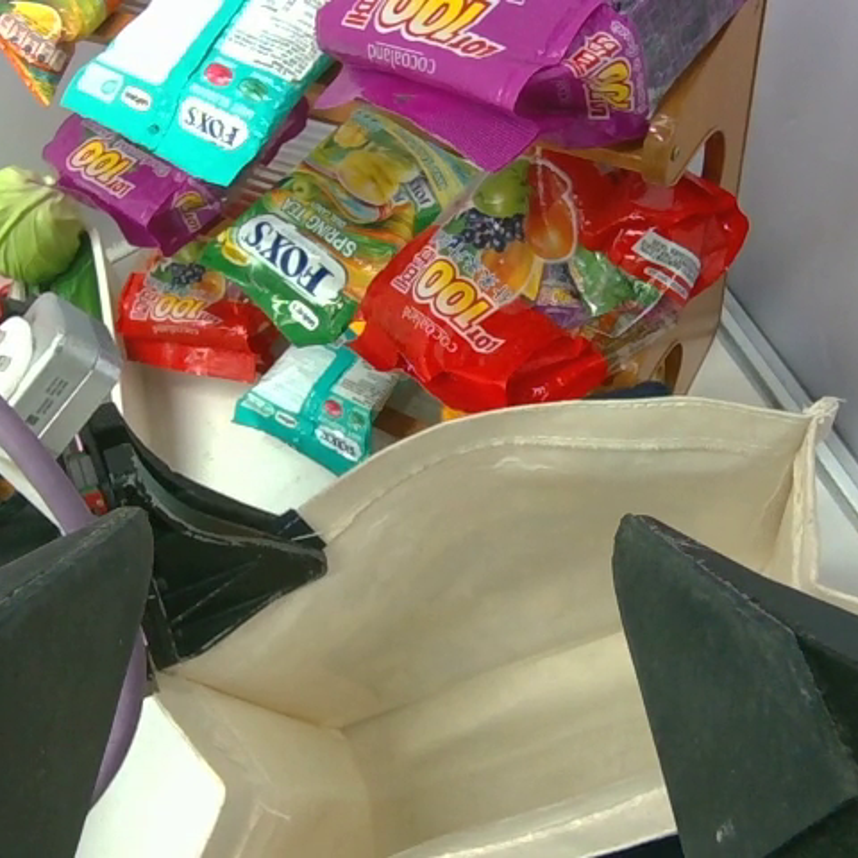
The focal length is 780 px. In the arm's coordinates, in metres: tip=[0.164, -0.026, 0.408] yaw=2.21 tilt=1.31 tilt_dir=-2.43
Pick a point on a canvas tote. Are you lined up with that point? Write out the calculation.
Canvas tote: at (572, 519)
Where the gripper would land if lowered straight down: (558, 705)
Gap right in the picture ≈ 0.027 m
Gap up in the picture ≈ 0.078 m
Picture right, in the arm's axes = (cos(yaw), sin(yaw)) = (cos(2.21), sin(2.21)) = (-0.597, 0.803)
Picture up, in the arm's axes = (-sin(yaw), cos(yaw)) = (-0.803, -0.597)
Move = gap right * picture right + gap up * picture up = 0.027 * (-0.597, 0.803) + 0.078 * (-0.803, -0.597) = (-0.079, -0.025) m
Goal = tip + move = (0.164, -0.026) + (-0.079, -0.025) = (0.085, -0.051) m
Length of the move = sqrt((-0.079)^2 + (-0.025)^2) = 0.083 m
Lined up (within 0.02 m)? 0.083 >= 0.02, so no
